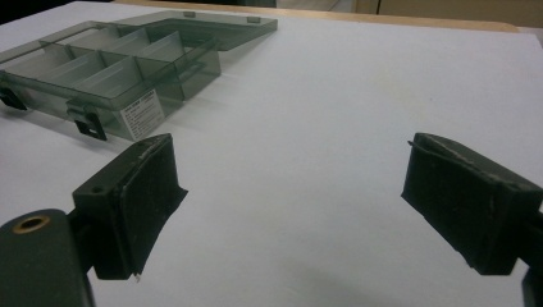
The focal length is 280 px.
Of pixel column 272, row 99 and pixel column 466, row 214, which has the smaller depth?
Pixel column 466, row 214
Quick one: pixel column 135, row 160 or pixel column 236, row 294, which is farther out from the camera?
Pixel column 236, row 294
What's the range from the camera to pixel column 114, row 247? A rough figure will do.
About 0.07 m
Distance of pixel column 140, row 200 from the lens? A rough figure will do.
About 0.07 m
